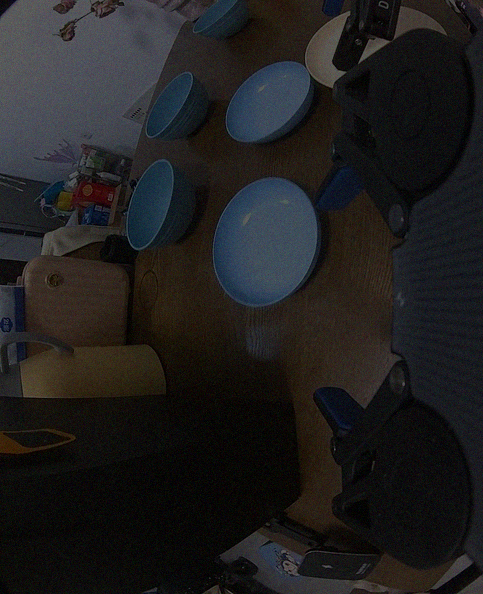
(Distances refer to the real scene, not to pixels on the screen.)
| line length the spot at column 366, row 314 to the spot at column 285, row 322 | 9.5 centimetres. |
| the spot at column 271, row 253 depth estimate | 32.1 centimetres. |
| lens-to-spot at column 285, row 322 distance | 31.0 centimetres. |
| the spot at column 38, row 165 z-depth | 181.7 centimetres. |
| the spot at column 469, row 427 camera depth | 3.4 centimetres. |
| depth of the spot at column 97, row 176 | 176.0 centimetres. |
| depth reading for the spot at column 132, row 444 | 17.2 centimetres. |
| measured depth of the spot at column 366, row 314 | 24.8 centimetres. |
